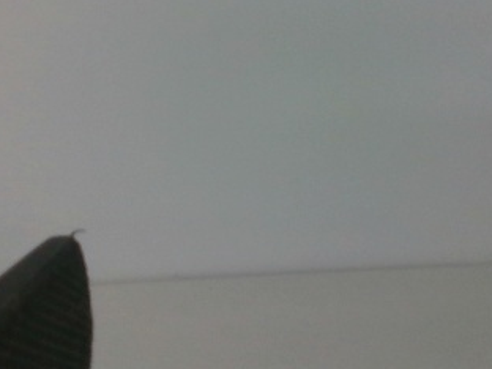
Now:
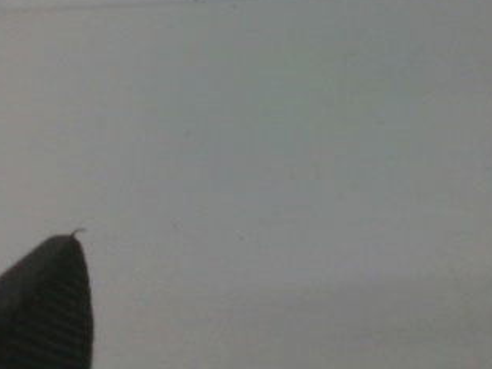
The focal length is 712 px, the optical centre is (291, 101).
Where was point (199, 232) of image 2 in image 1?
out of view
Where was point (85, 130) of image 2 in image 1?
out of view
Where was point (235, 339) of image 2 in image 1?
out of view
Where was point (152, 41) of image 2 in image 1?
[152, 342]
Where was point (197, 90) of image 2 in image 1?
out of view
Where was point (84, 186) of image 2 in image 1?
out of view
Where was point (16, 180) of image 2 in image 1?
out of view
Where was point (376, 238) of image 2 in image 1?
out of view
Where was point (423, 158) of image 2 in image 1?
out of view
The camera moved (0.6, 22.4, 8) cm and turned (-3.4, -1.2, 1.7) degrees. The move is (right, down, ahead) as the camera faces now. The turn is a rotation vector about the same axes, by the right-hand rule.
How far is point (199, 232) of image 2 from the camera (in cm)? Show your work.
Match in image 1: out of view, so can't triangulate
Depth ≈ 36.8 cm
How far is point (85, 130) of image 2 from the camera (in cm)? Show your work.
Match in image 1: out of view, so can't triangulate
Depth ≈ 45.8 cm
